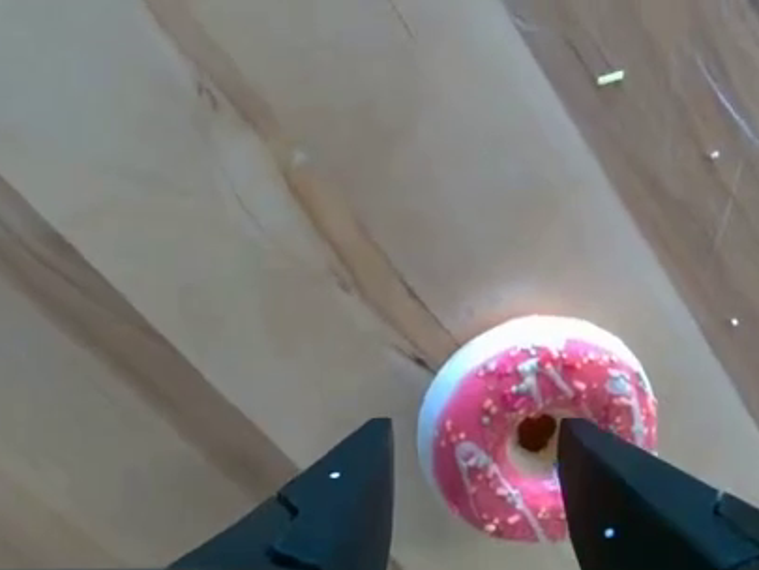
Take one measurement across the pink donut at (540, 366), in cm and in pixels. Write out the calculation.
Actual span ≈ 4.6 cm
Edge pixels: (449, 505), (618, 339)
Span in the image = √((618 − 449)² + (505 − 339)²) = 237 px
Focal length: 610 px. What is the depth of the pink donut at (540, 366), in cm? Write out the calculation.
Distance from the camera = focal length × actual span ÷ span in the image = 610 × 4.6 ÷ 237 = 11.8 cm
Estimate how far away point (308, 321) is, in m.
0.12
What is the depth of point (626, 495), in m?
0.08
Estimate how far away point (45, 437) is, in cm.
12.0
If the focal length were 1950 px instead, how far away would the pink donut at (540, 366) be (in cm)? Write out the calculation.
Distance from the camera = focal length × actual span ÷ span in the image = 1950 × 4.6 ÷ 237 = 37.8 cm
